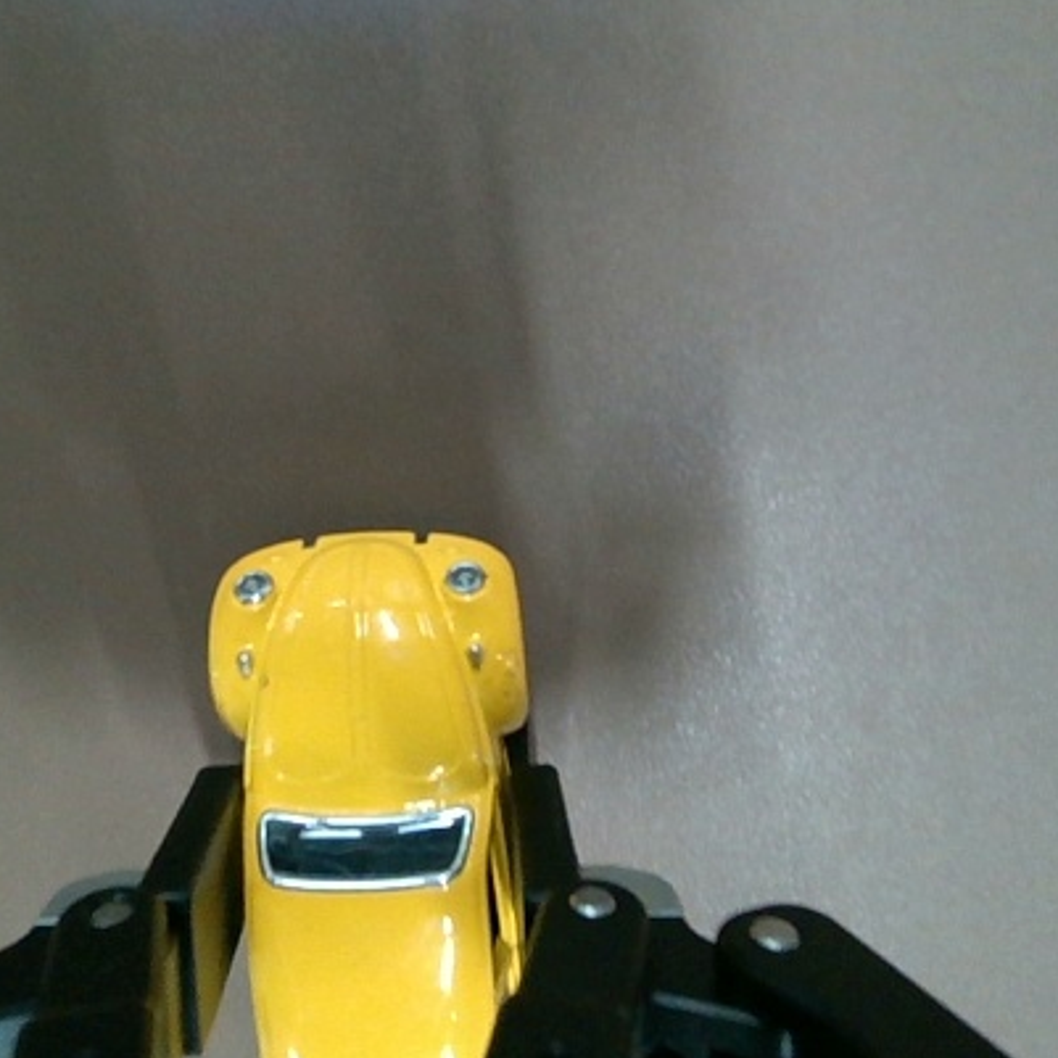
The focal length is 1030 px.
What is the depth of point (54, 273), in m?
0.159
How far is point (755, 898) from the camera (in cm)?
16.8
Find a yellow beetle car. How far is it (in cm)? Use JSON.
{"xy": [368, 650], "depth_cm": 13.3}
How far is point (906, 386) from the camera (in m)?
0.152
